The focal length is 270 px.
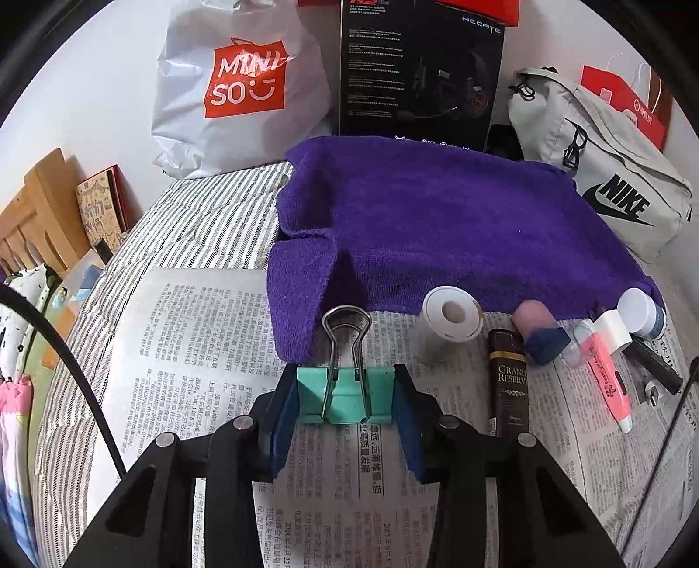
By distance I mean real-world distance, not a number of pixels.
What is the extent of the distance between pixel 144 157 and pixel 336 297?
55.9cm

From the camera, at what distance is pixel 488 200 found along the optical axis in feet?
0.772

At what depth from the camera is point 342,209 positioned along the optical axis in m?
0.210

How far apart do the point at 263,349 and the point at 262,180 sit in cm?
21.0

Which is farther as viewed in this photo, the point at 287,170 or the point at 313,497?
the point at 287,170

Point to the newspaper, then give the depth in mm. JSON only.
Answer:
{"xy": [188, 349], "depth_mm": 129}

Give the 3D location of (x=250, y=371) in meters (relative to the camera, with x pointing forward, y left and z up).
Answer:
(0.125, 0.047, -0.034)

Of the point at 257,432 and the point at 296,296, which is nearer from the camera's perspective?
the point at 257,432

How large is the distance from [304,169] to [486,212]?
6.67 inches

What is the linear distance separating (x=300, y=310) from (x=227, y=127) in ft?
0.807

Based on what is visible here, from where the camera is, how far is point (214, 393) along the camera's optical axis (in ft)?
0.380

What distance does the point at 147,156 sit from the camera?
14.62 inches

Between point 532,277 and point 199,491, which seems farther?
point 532,277

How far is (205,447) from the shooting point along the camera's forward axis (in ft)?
0.226

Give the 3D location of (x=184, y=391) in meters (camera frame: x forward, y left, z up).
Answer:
(0.114, 0.082, -0.045)

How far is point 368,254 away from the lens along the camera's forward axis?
0.124m

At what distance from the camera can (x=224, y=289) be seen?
15.6 centimetres

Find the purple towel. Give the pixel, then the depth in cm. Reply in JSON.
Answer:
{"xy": [437, 219], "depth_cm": 20.5}

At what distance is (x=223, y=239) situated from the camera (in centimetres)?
19.7
